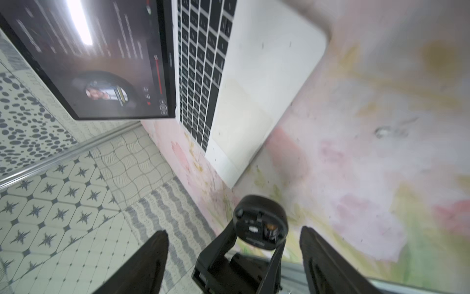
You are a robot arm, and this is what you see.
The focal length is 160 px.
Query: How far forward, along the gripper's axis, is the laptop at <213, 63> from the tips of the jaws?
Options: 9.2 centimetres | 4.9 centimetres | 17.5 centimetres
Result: 17.5 centimetres
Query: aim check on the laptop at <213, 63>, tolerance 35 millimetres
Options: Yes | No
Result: No
